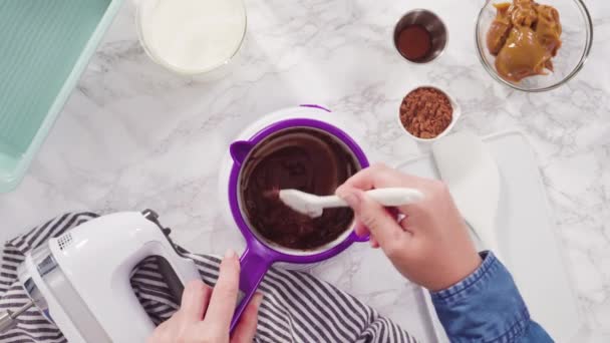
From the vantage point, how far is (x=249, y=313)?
2.02ft

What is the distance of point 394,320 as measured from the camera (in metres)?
0.75

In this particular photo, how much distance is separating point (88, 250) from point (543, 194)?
626mm

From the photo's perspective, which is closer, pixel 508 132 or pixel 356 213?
pixel 356 213

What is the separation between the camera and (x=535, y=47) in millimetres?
691

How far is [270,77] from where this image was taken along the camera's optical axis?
0.75 m

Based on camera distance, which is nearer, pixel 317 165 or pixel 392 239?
pixel 392 239

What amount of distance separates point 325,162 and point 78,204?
38cm

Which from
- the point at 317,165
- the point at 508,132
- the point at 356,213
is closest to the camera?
the point at 356,213

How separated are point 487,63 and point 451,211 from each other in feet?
0.95

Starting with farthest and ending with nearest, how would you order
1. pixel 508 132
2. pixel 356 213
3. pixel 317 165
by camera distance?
pixel 508 132
pixel 317 165
pixel 356 213

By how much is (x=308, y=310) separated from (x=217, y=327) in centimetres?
19

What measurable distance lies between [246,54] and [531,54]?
402 mm

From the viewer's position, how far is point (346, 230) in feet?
1.95

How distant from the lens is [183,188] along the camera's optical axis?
2.41 ft

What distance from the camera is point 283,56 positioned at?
749 mm

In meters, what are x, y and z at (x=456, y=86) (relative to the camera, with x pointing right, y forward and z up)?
(0.23, 0.76, 0.13)

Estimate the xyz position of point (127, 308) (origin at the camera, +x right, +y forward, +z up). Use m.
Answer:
(-0.20, 0.58, -0.16)

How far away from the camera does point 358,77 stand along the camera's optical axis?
754 mm

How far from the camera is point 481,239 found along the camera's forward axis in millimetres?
716

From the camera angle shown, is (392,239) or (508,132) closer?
(392,239)

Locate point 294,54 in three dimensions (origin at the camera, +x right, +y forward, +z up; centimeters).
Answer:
(-2, 75, 17)

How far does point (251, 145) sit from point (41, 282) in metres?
0.28
